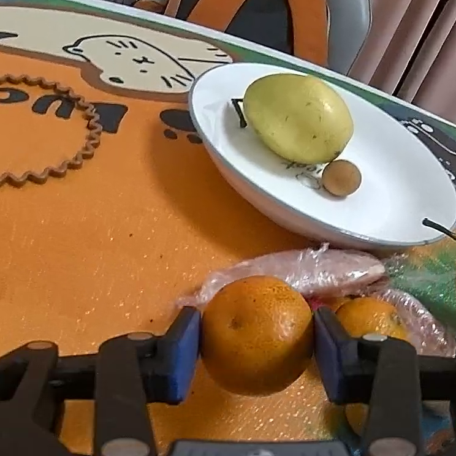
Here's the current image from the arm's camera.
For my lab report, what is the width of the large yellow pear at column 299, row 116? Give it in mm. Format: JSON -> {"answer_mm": 77}
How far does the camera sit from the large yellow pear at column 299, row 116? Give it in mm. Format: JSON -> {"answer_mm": 297}
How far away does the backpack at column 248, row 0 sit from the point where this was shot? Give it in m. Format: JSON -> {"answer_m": 0.734}
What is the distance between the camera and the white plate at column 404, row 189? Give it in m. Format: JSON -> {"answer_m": 0.346}
